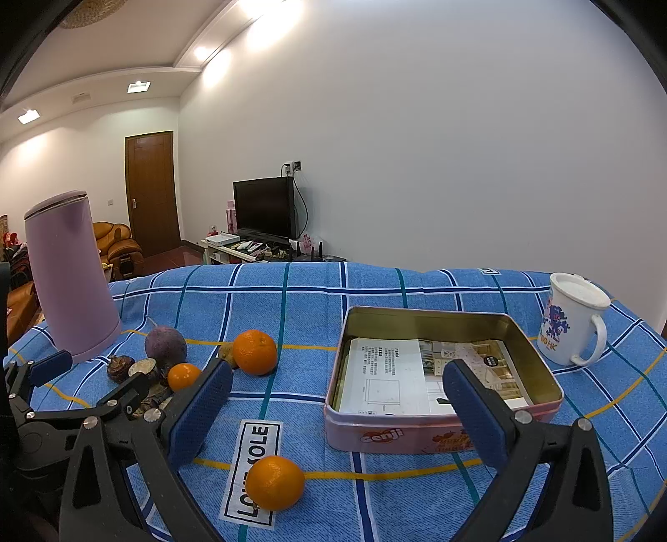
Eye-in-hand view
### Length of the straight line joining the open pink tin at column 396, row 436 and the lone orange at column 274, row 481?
about 3.5 inches

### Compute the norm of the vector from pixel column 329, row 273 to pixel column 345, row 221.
about 51.6 inches

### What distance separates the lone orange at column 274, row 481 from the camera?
about 4.7 inches

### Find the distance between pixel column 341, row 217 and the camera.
about 63.5 inches

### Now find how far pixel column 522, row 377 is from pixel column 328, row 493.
about 9.0 inches

